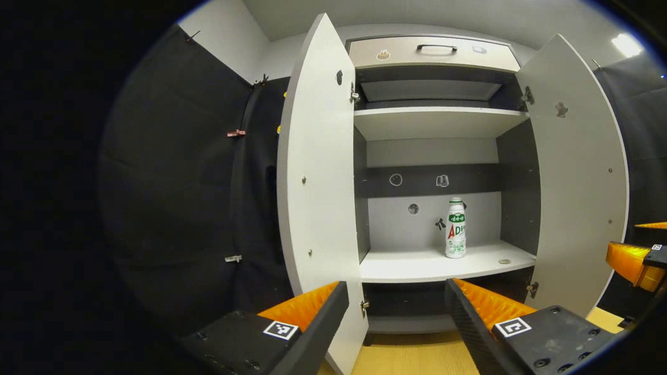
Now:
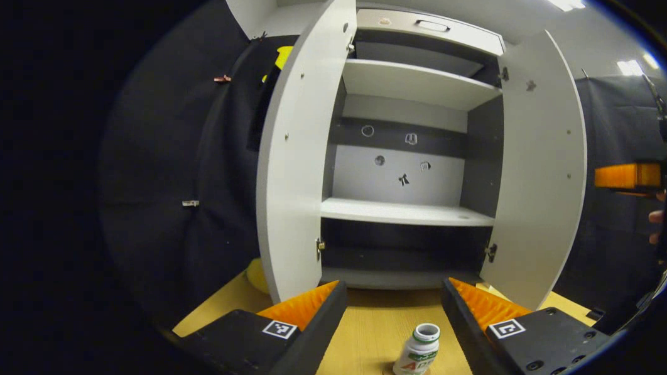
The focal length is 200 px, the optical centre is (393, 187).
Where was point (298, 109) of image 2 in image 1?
[310, 213]
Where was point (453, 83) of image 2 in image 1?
[473, 116]
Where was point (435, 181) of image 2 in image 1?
[473, 220]
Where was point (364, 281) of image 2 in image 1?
[410, 332]
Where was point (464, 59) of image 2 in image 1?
[479, 82]
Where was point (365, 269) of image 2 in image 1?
[411, 319]
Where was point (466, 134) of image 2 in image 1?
[499, 164]
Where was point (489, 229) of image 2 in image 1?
[530, 269]
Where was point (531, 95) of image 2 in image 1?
[563, 120]
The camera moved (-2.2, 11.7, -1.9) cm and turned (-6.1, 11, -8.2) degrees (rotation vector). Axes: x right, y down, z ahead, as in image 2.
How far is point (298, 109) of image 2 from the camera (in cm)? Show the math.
In image 1: (310, 213)
Lens distortion: too large to triangulate
Depth ≈ 23.6 cm
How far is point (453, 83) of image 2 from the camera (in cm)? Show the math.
In image 1: (473, 116)
Lens distortion: too large to triangulate
Depth ≈ 52.9 cm
